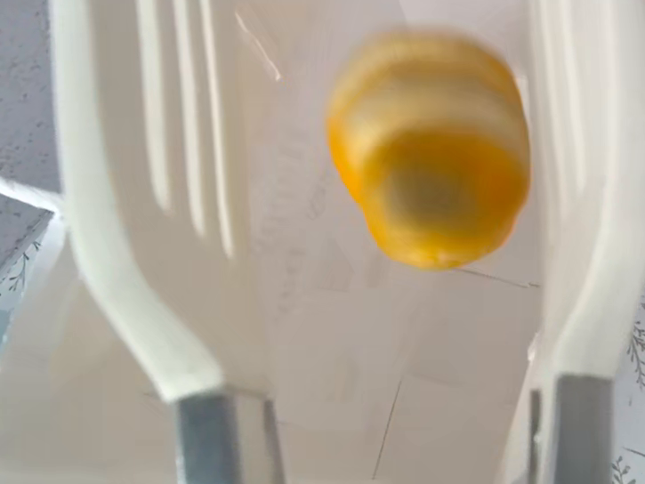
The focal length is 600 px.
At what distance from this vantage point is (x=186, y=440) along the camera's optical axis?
6.5 cm

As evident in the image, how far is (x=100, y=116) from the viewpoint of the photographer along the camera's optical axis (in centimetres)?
6.6

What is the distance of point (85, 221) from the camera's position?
6.3 cm

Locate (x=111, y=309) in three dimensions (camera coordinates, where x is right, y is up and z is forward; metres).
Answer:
(-0.020, -0.007, 0.063)

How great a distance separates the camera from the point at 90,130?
0.065 metres

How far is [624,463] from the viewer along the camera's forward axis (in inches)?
12.40

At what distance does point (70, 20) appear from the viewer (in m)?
0.069

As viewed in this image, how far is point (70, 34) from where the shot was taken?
6.8cm

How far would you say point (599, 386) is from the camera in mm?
57

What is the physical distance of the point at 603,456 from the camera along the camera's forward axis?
5.6cm
